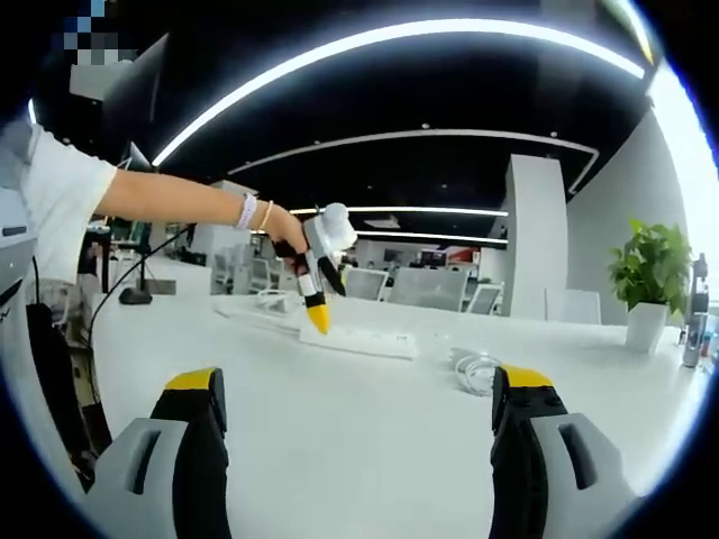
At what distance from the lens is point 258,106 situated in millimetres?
2376

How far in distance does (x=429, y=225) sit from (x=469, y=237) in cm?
93.6

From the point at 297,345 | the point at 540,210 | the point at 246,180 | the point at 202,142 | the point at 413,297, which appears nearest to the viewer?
the point at 297,345

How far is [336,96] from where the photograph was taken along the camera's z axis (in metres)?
2.244

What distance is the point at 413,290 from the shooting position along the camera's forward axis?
4.430 feet

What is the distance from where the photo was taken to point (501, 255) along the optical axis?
4.505 m

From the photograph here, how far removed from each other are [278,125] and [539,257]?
3954 mm

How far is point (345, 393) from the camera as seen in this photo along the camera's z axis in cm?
24.8

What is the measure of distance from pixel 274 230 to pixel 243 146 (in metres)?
4.019

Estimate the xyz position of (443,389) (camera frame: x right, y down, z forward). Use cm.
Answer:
(11.4, 16.0, 27.5)

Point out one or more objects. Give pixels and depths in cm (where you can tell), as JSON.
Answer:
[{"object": "plant", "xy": [652, 275]}, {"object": "coiled cable", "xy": [478, 368]}, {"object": "power strip", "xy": [354, 337], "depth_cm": 39.4}]

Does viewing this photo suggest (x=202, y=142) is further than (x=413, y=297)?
Yes

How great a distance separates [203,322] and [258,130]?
3.547 metres

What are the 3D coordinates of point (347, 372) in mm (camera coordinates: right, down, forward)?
(-15, 146, 315)

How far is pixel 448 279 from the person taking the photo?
1.216 metres

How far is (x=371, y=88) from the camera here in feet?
6.775

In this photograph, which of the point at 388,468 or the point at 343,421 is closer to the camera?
the point at 388,468

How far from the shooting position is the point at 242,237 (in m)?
4.785
